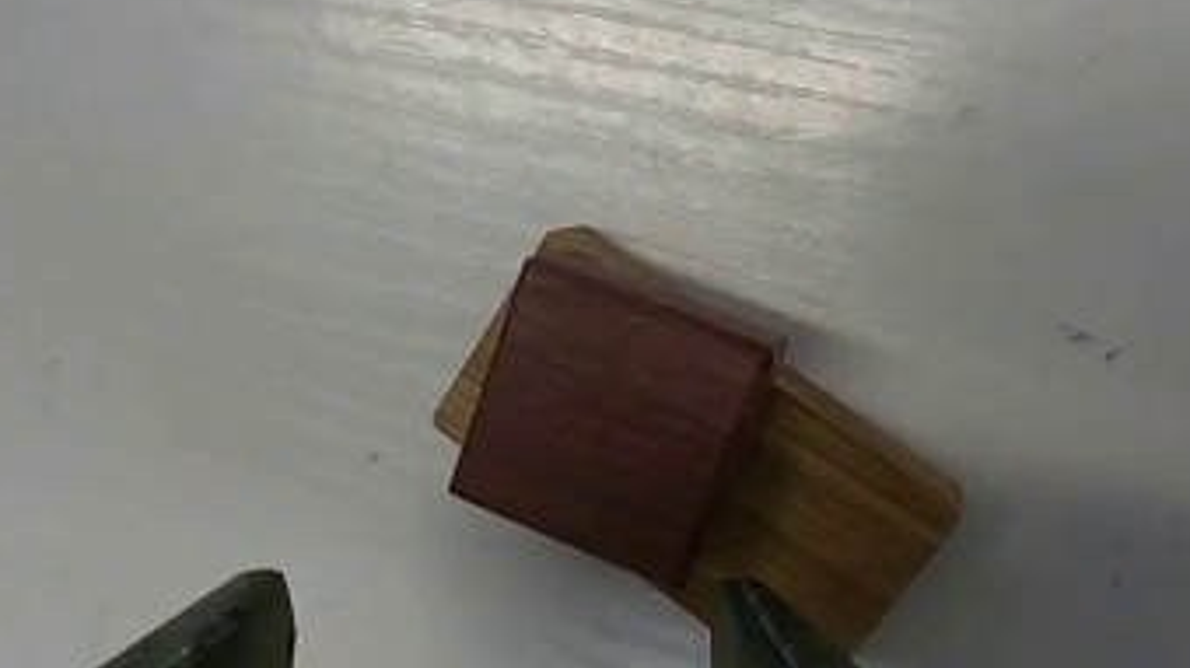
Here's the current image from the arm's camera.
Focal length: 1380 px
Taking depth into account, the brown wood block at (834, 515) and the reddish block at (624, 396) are 1.2 inches apart.
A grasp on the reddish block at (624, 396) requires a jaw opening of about 1.2 inches.
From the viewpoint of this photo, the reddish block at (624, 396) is 6.0 inches away.
